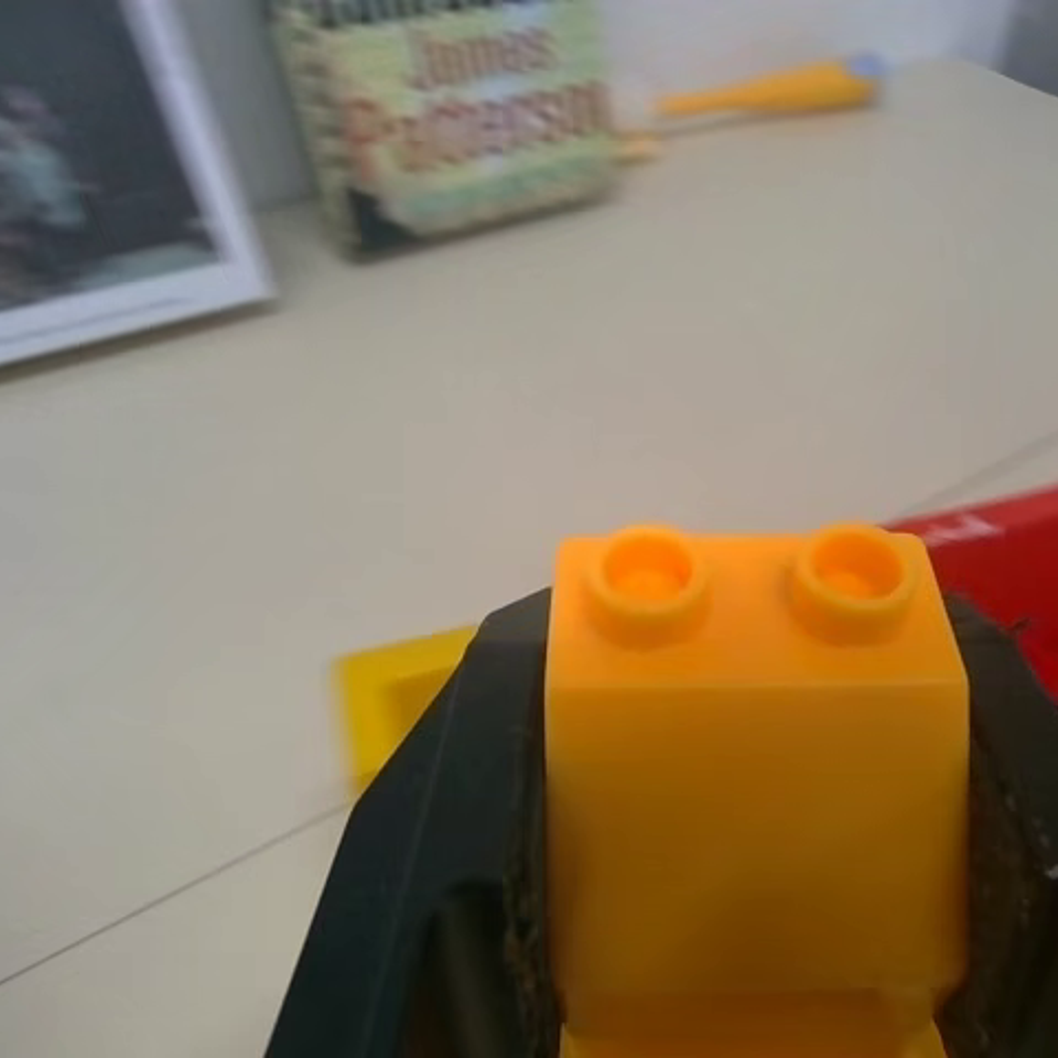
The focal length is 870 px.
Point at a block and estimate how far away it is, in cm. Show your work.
Location: (759, 693)
Edge pixels: (754, 539), (759, 996)
Size in the image = sqrt((759 - 754)^2 + (996 - 539)^2) = 457 px
True size: about 3.7 cm
Distance = focal length * true size / size in the image = 870 * 3.7 / 457 = 7.0 cm
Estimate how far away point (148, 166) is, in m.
0.40
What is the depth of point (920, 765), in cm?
6.6
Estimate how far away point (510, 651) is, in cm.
7.5
